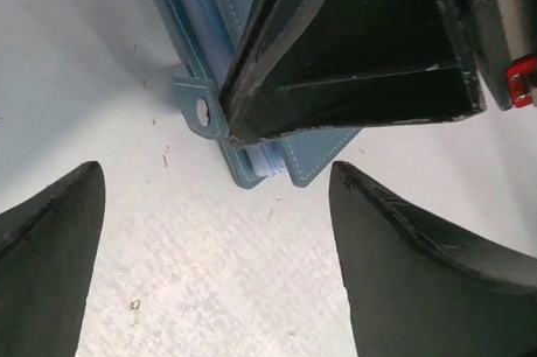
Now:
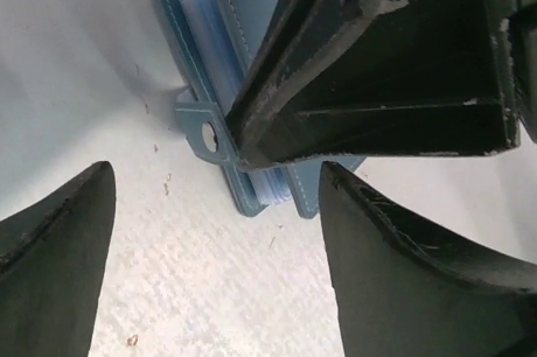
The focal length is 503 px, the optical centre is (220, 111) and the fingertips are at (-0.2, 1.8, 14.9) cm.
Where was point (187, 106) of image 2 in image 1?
[185, 81]
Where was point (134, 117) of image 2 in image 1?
[132, 92]
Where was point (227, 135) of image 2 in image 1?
[219, 112]
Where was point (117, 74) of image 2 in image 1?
[111, 53]
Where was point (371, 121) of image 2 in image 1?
[349, 94]
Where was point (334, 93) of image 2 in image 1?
[310, 67]
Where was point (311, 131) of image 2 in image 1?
[293, 106]
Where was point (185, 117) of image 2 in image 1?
[181, 91]
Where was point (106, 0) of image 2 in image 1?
out of view
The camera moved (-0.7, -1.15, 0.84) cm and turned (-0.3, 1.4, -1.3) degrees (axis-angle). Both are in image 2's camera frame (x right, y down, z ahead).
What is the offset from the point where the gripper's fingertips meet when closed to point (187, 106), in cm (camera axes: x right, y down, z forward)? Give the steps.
Match in image 1: (185, 81)
Lens distortion: small
Corrected for the turn = (185, 81) rotated by (0.3, -1.4, 1.3) degrees = (173, 77)
Shift in y = 77 - 106 = -29 px
Pixels from centre = 77 - 111 = -34 px
Depth = (focal length · move down - pixels from centre · move ahead) / shift = (503 · (-1.15) - (-34) · 0.84) / (-29) = (-578.45 - (-28.56)) / (-29) = -549.89 / (-29) = 19.0 cm
Right of the camera = (x - centre x) · depth / focal length = (187 - 220) · 19.0 / 503 = -1.2 cm
Down from the camera = (y - centre y) · depth / focal length = (106 - 111) · 19.0 / 503 = -0.2 cm
From the fingertips = (right, down, depth) - fingertips = (-1.2, -0.2, 19.0) - (-0.2, 1.8, 14.9) = (-1.0, -2.0, 4.1) cm
Would closing now pinch that exact spot? no
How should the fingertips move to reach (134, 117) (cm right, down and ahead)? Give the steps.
Match in image 1: (132, 92)
Lens distortion: small
Corrected for the turn = (132, 92) rotated by (0.3, -1.4, 1.3) degrees = (120, 87)
Shift in y = 87 - 117 = -30 px
Pixels from centre = 87 - 111 = -24 px
Depth = (focal length · move down - pixels from centre · move ahead) / shift = (503 · (-1.15) - (-24) · 0.84) / (-30) = (-578.45 - (-20.16)) / (-30) = -558.29 / (-30) = 18.6 cm
Right of the camera = (x - centre x) · depth / focal length = (134 - 220) · 18.6 / 503 = -3.2 cm
Down from the camera = (y - centre y) · depth / focal length = (117 - 111) · 18.6 / 503 = 0.2 cm
From the fingertips = (right, down, depth) - fingertips = (-3.2, 0.2, 18.6) - (-0.2, 1.8, 14.9) = (-3.0, -1.6, 3.7) cm
Would closing now pinch that exact spot? no
